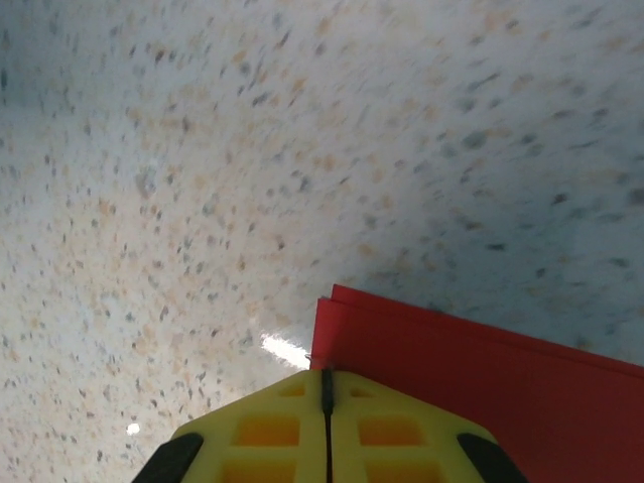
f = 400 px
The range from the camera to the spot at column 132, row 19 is 102 millimeters.
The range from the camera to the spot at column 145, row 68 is 102 millimeters.
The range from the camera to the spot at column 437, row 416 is 68 millimeters.
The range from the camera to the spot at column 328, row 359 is 93 millimeters.
